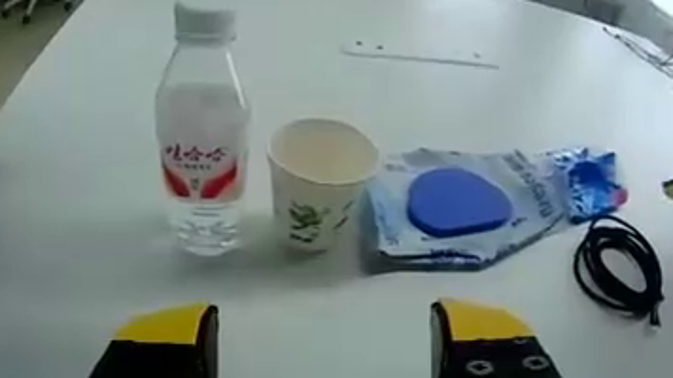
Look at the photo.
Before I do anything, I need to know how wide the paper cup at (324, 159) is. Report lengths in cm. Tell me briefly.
Measured across, the paper cup at (324, 159) comes to 6.2 cm.
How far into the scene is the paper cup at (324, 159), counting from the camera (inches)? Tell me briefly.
The paper cup at (324, 159) has a depth from the camera of 10.5 in.
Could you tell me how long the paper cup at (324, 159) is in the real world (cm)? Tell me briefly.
Judging from the image, the paper cup at (324, 159) is about 9.2 cm long.
